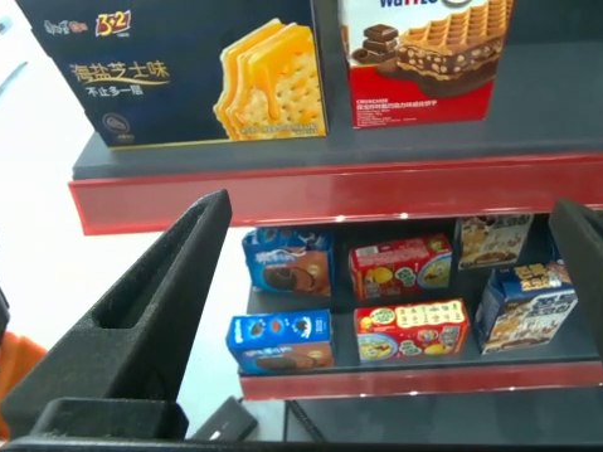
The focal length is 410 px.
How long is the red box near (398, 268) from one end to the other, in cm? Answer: 14.0 centimeters
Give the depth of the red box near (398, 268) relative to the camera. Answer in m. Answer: 0.577 meters
